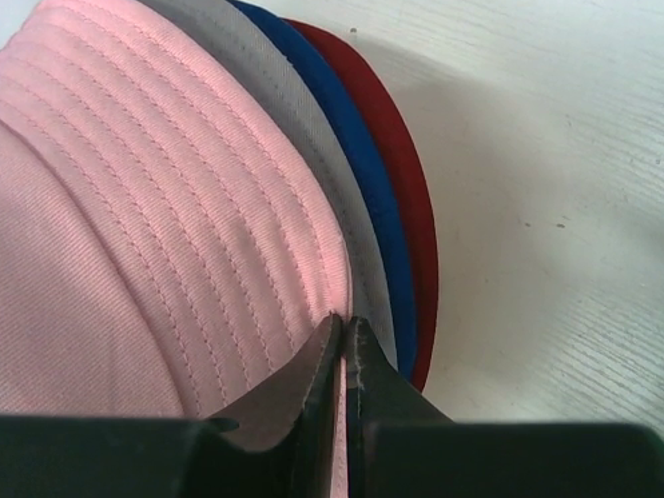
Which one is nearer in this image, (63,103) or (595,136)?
(63,103)

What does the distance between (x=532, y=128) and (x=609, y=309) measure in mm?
87

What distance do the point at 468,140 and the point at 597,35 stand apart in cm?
7.0

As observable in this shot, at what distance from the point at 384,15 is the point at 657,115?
0.144 m

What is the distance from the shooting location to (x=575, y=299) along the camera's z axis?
0.228m

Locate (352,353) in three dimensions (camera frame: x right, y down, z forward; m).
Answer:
(0.005, 0.023, 0.114)

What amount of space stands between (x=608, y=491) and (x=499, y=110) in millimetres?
233

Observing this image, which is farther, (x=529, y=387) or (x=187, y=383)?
(x=529, y=387)

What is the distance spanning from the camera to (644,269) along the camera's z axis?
0.682 feet

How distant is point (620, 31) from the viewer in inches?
8.06

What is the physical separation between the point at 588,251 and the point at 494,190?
0.169 ft

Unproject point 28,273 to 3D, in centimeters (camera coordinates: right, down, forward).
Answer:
(-7.3, 0.6, 13.0)

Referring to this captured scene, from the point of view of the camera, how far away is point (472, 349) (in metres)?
0.265

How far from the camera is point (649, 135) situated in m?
0.202

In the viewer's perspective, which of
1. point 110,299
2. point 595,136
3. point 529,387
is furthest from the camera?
point 529,387

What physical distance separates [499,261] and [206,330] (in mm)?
162

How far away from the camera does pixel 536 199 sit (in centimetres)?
23.4

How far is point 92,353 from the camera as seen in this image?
0.130m

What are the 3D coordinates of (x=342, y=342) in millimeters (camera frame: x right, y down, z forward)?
(3, 23, 126)

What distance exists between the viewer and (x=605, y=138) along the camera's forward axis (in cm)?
21.2

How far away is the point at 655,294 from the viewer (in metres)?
0.206

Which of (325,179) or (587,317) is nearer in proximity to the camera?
(325,179)

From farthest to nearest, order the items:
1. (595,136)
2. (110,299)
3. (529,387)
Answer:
(529,387), (595,136), (110,299)
